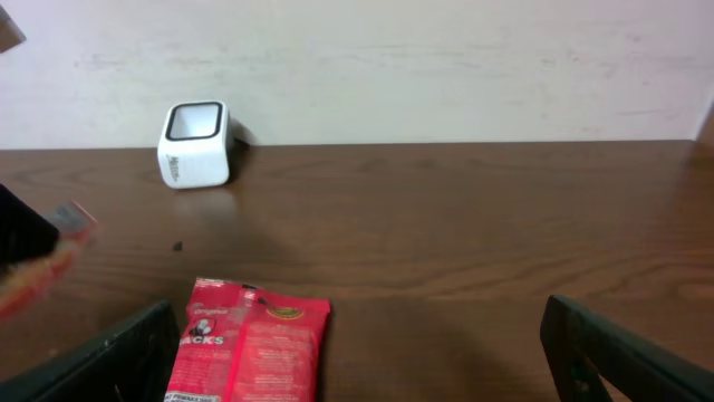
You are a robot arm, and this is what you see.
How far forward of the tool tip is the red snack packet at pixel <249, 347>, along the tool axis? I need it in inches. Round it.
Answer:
About 4 inches.
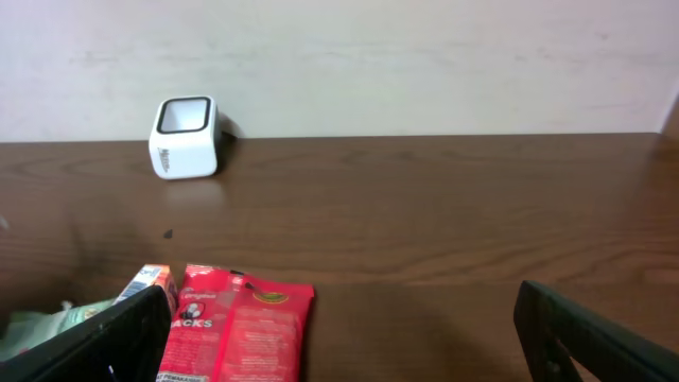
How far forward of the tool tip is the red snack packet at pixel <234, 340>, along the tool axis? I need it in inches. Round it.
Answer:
About 4 inches.
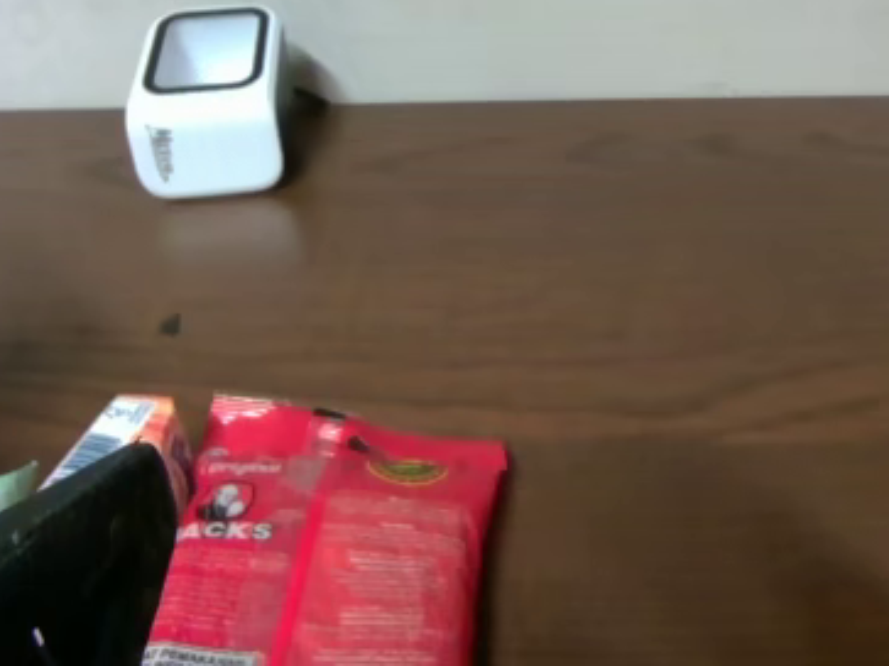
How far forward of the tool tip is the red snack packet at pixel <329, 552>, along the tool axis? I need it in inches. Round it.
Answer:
About 4 inches.
